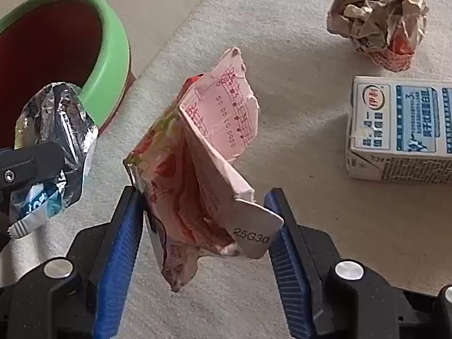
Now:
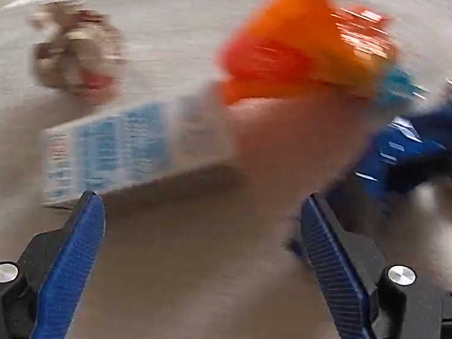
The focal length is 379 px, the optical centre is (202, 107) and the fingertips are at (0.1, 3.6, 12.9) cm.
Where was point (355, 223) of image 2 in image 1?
out of view
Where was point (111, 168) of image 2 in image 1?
[426, 135]
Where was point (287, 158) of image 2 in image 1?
out of view
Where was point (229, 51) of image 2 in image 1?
out of view
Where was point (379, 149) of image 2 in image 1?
out of view
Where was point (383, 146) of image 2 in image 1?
out of view
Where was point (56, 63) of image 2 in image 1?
[369, 15]
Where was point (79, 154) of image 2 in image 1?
[394, 111]
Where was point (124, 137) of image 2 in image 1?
[442, 111]
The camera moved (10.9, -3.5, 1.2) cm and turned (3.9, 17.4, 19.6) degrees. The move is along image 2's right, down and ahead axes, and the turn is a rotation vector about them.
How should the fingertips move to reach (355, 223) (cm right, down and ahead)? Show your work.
Same point in image 1: out of view, so can't triangulate
Depth by eye ≈ 14.6 cm
Right of the camera ≈ 6.5 cm
Down from the camera ≈ 4.9 cm
Offset = (right, down, depth) − fingertips = (6.5, 4.9, 14.6) − (0.1, 3.6, 12.9) = (6.4, 1.3, 1.7) cm
Would the fingertips close on that exact spot? no
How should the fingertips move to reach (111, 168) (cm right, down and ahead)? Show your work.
Same point in image 1: (426, 135)
Lens distortion: too large to triangulate
Depth by eye ≈ 18.7 cm
Right of the camera = (x − centre x) × depth / focal length = (111 − 202) × 18.7 / 379 = -4.5 cm
Down from the camera = (y − centre y) × depth / focal length = (168 − 107) × 18.7 / 379 = 3.0 cm
Offset = (right, down, depth) − fingertips = (-4.5, 3.0, 18.7) − (0.1, 3.6, 12.9) = (-4.6, -0.6, 5.8) cm
Would the fingertips close on that exact spot? no
